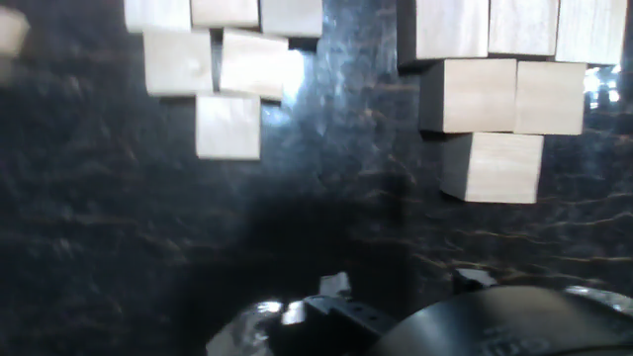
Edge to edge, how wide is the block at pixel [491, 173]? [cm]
About 5.7 cm across.
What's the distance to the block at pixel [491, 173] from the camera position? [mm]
It's roughly 375 mm from the lens.
